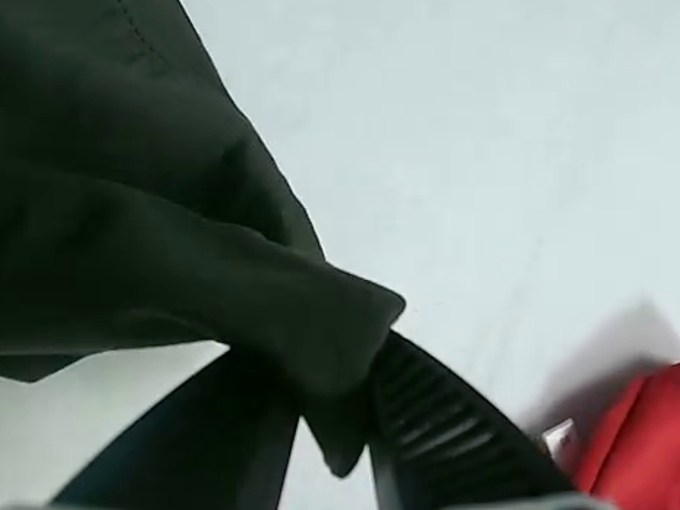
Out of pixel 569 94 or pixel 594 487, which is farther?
pixel 569 94

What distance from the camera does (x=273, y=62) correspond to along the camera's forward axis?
0.683 feet

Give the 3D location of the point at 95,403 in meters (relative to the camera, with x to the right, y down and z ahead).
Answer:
(-0.062, 0.038, 0.172)

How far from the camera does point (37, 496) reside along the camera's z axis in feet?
0.54

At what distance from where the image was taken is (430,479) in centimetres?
8.9

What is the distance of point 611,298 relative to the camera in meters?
0.26

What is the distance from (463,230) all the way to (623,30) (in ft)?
0.45

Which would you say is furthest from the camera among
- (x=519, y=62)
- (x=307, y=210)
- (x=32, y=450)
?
(x=519, y=62)

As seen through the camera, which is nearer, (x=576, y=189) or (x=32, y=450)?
(x=32, y=450)

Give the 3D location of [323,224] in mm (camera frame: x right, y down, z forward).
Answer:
(-5, -9, 209)

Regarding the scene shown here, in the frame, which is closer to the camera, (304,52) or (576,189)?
(304,52)

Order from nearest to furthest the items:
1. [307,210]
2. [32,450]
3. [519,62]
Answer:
[32,450], [307,210], [519,62]

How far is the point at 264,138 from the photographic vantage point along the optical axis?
203mm

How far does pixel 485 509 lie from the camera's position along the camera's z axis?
3.19 inches

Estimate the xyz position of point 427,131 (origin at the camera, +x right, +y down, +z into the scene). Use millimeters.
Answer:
(31, -44, 233)

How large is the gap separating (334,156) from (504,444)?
0.14 m

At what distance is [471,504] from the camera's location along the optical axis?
0.08 metres

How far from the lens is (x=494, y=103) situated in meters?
0.25

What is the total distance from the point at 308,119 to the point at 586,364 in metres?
0.14

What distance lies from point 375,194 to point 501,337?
0.226ft

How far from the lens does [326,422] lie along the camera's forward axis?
119 millimetres

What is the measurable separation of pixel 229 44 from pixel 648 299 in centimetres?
19.5

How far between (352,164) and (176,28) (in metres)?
0.07
